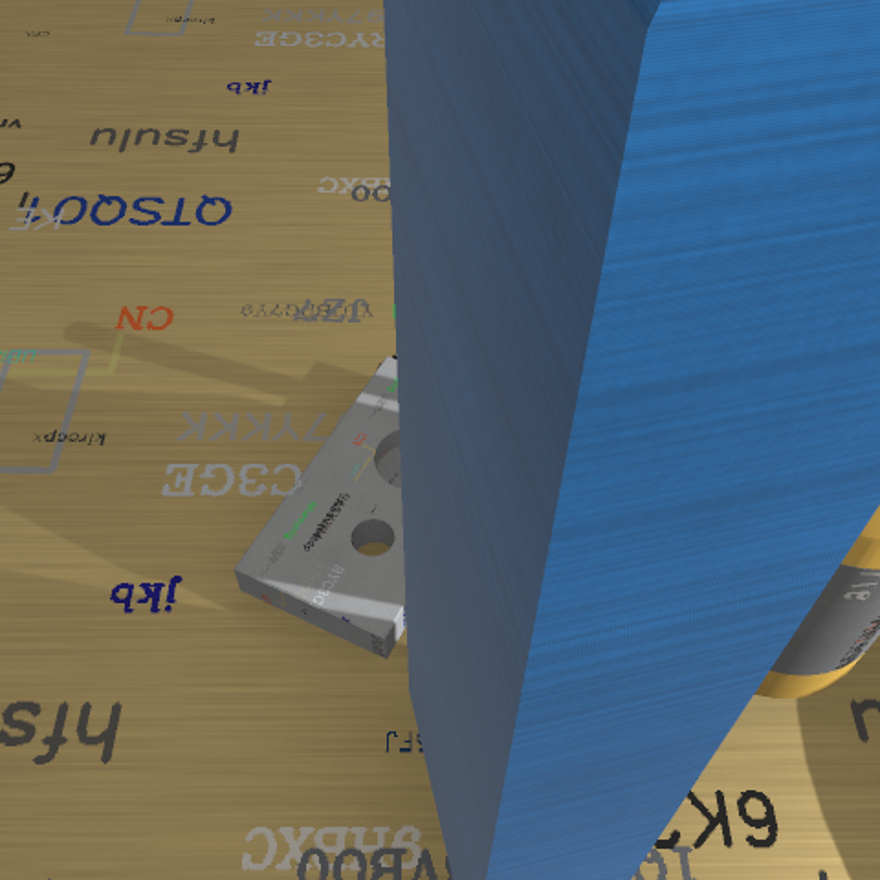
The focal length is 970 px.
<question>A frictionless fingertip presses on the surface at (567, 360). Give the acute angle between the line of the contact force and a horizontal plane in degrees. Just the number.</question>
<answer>0</answer>
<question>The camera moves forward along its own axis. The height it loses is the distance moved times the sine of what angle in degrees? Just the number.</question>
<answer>52</answer>
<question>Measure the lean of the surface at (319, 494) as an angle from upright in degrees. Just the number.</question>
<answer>90</answer>
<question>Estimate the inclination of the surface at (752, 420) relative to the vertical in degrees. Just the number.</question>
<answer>0</answer>
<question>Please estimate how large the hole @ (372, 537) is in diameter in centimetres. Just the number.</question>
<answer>1.2</answer>
